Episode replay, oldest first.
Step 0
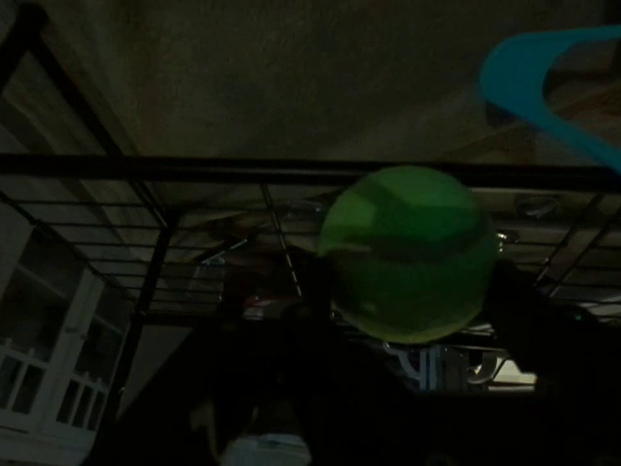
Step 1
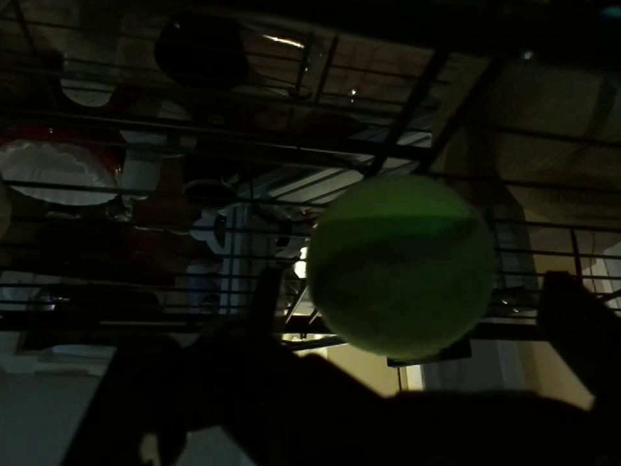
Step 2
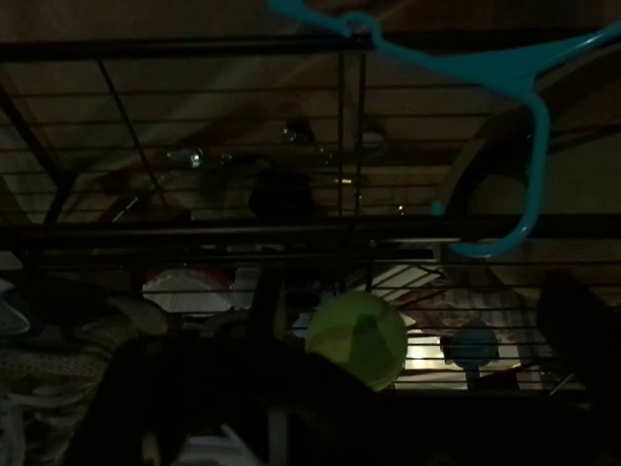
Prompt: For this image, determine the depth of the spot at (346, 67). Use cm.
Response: The estimated depth of the spot at (346, 67) from the camera is 51.9 cm.

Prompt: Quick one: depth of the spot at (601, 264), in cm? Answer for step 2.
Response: The spot at (601, 264) lies at roughly 37.8 cm from the camera.

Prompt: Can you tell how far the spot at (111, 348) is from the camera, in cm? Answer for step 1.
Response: The spot at (111, 348) lies at roughly 101.5 cm from the camera.

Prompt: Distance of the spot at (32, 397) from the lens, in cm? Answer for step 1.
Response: The spot at (32, 397) has a depth from the camera of 232.5 cm.

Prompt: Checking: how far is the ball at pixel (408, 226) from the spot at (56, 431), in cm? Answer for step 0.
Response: Measured in 3D, the distance from the ball at pixel (408, 226) to the spot at (56, 431) is 263.2 cm.

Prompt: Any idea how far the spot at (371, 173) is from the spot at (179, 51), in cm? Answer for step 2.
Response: The distance of the spot at (371, 173) from the spot at (179, 51) is about 34.7 cm.

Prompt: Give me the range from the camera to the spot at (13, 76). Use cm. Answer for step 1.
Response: The spot at (13, 76) appears at a camera distance of 51.2 cm.

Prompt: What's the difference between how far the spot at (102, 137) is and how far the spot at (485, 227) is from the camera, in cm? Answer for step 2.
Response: Subtracting the depth of the spot at (485, 227) from that of the spot at (102, 137) gives 35.6 cm.

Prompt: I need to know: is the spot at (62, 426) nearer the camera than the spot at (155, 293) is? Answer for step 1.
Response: No

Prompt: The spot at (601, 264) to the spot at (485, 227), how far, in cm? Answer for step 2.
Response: The Euclidean distance from the spot at (601, 264) to the spot at (485, 227) measures 19.3 cm.

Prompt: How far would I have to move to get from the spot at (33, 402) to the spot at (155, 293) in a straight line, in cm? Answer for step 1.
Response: The real-world distance between the spot at (33, 402) and the spot at (155, 293) is approximately 165.6 cm.

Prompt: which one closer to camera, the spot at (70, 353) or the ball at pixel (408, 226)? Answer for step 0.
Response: Checking the spot at (70, 353) against the ball at pixel (408, 226), the one with less depth is the ball at pixel (408, 226).

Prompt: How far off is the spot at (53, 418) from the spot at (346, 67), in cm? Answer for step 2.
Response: Measured in 3D, the distance from the spot at (346, 67) to the spot at (53, 418) is 41.9 cm.

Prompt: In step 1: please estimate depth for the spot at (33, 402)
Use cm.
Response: The spot at (33, 402) is at a depth of 231.8 cm.

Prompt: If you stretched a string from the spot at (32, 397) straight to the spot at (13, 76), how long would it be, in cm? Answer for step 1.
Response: The straight-line distance between the spot at (32, 397) and the spot at (13, 76) is 229.6 cm.

